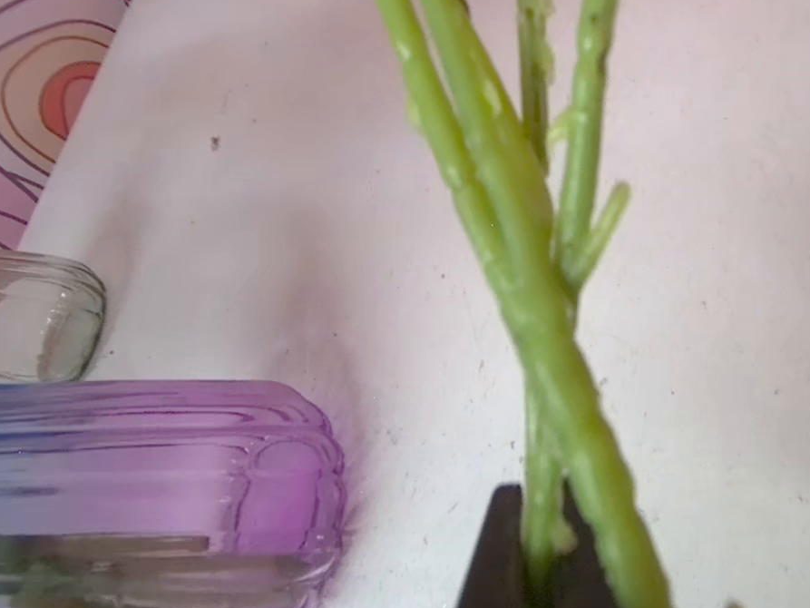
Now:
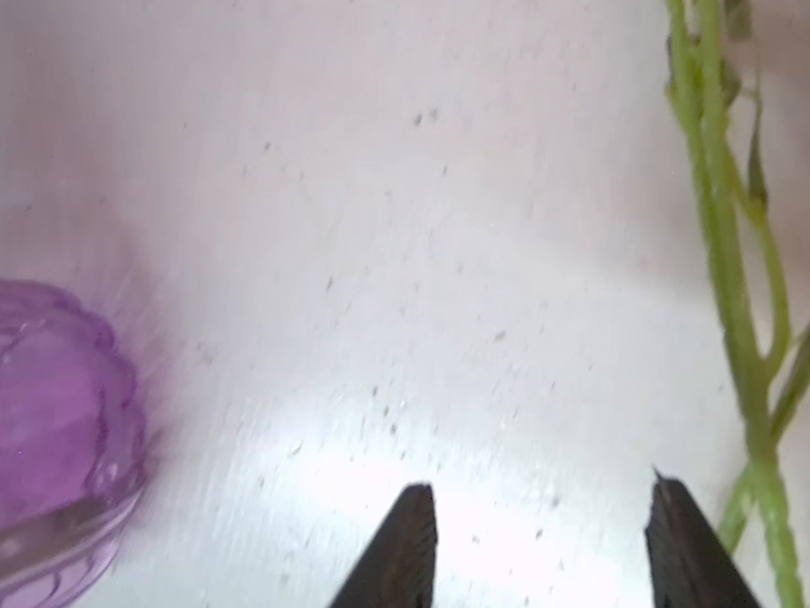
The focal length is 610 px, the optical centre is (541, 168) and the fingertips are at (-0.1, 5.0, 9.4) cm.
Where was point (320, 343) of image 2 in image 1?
[473, 413]
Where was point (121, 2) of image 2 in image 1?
[359, 204]
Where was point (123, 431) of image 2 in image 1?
[330, 504]
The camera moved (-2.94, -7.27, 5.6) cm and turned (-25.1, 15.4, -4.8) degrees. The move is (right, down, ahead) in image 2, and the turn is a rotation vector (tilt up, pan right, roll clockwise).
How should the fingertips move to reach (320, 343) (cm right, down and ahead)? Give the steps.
Match in image 1: (473, 413)
Lens distortion: small
With the camera's turn undone = (473, 413) rotated by (25.1, -15.4, 4.8) degrees = (297, 126)
Disparity in y = 126 - 343 = -217 px
Pixels from centre = 126 - 168 = -42 px
Depth = (focal length · move down - pixels from centre · move ahead) / disparity = (610 · (-7.27) - (-42) · 5.6) / (-217) = (-4434.7 - (-235.2)) / (-217) = -4199.5 / (-217) = 19.4 cm
Right of the camera ≈ -7.0 cm
Down from the camera ≈ 5.2 cm
Offset = (right, down, depth) - fingertips = (-7.0, 5.2, 19.4) - (-0.1, 5.0, 9.4) = (-6.9, 0.2, 10.0) cm
Between the fingers? no
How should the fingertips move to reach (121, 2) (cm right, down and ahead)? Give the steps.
Match in image 1: (359, 204)
Lens distortion: small, but non-square pixels can throw off triangulation
Estimated depth ≈ 21.3 cm
Right of the camera ≈ -14.7 cm
Down from the camera ≈ -5.5 cm
Offset = (right, down, depth) - fingertips = (-14.7, -5.5, 21.3) - (-0.1, 5.0, 9.4) = (-14.6, -10.5, 11.9) cm
Between the fingers? no
